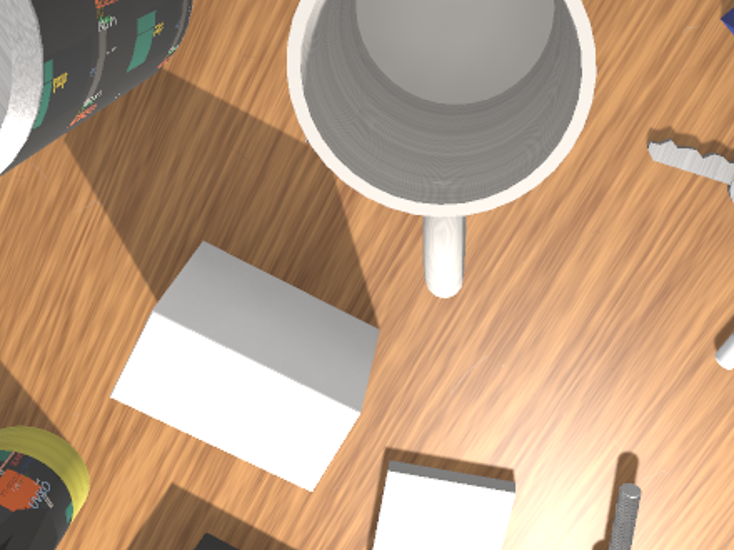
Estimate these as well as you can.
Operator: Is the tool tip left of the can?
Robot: No
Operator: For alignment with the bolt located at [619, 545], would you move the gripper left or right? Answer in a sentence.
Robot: For alignment with the bolt located at [619, 545], the direction of travel is right.
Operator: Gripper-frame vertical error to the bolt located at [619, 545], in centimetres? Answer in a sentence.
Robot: In the gripper's frame, the bolt located at [619, 545] sits relative to its pointing line, up or down, at 18.6cm down.
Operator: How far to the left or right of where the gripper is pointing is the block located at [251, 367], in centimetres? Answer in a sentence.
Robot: To be in line with the block located at [251, 367], the fingertips should slide 5.5cm left.
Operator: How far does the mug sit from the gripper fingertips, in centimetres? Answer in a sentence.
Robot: The gap between the jaw tips and the mug is about 18.7cm.
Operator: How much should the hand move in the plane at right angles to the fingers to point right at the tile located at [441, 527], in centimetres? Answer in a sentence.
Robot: Getting the TCP in line with the tile located at [441, 527] takes 0.0cm left and 18.5cm down.
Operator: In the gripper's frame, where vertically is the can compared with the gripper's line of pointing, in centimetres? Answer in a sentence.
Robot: The vertical component of the can's offset from the gripper axis, in the wrist image, is 3.6cm up.
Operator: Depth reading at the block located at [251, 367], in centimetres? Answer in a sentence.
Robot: In camera coordinates, the block located at [251, 367] has a depth of 27.1cm.
